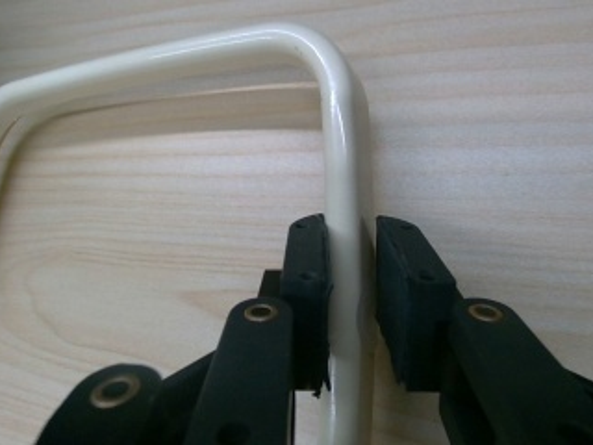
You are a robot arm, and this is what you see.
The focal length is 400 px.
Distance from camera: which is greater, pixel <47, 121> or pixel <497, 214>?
pixel <47, 121>
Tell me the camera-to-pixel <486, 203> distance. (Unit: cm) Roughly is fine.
11
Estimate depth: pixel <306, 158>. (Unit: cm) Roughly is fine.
14
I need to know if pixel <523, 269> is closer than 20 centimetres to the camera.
yes
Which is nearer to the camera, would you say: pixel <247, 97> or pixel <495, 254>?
pixel <495, 254>
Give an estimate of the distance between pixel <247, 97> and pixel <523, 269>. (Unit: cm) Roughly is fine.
11
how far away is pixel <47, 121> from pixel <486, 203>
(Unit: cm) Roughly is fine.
18
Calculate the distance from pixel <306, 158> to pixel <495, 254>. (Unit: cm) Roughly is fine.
7
